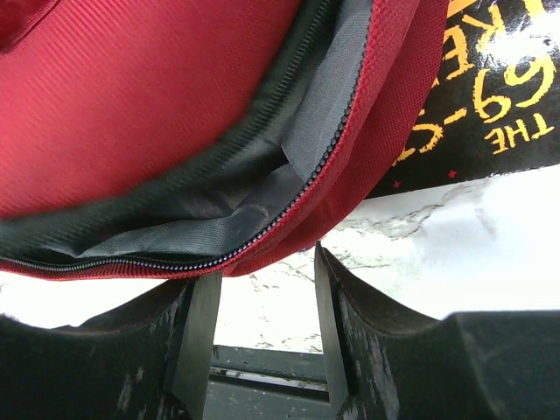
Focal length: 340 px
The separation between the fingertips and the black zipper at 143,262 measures 6 centimetres.
